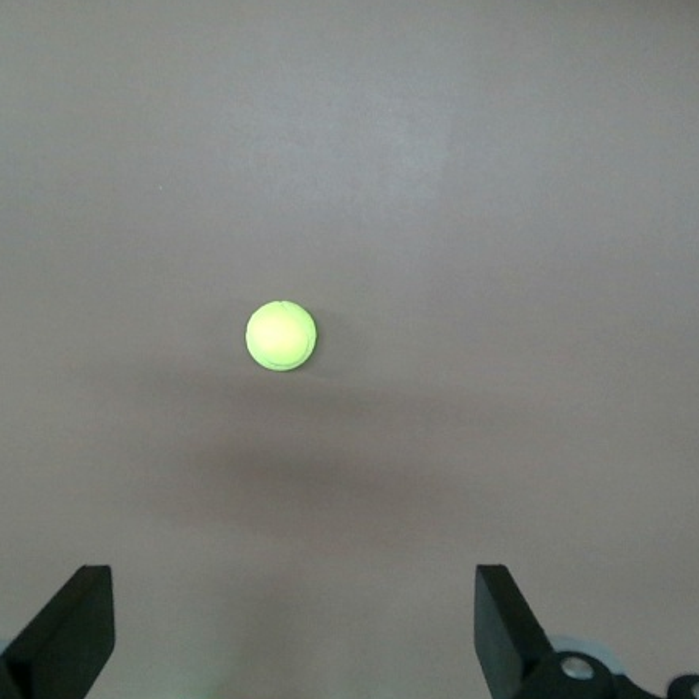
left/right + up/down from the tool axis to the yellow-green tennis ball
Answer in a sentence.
It needs 3.8 cm left and 4.0 cm up.
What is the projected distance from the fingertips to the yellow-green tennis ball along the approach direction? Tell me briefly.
Estimated 40.3 cm.
